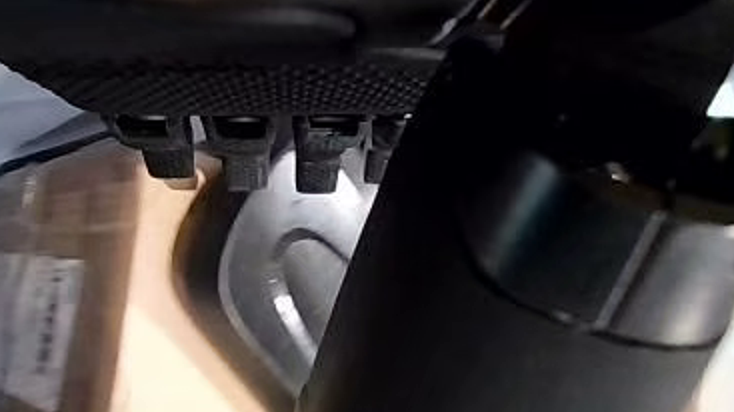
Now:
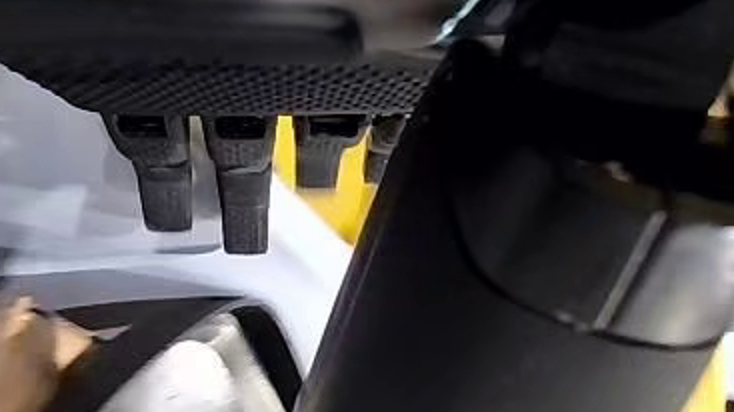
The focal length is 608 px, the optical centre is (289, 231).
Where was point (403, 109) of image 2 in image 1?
on the gripper
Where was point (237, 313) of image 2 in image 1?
hidden
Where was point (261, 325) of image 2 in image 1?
hidden
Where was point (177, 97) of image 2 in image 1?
on the gripper
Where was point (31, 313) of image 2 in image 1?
hidden
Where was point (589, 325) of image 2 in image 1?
on the gripper
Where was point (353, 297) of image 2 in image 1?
on the gripper
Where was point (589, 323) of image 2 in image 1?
on the gripper
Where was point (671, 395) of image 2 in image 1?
on the gripper
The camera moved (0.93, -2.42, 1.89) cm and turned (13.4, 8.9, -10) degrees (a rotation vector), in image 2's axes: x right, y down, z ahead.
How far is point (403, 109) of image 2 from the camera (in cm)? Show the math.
In image 1: it moves with the camera, so can't triangulate
Depth by eye ≈ 10.0 cm
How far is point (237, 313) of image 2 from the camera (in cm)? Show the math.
In image 1: hidden, so can't triangulate
Depth by eye ≈ 28.0 cm
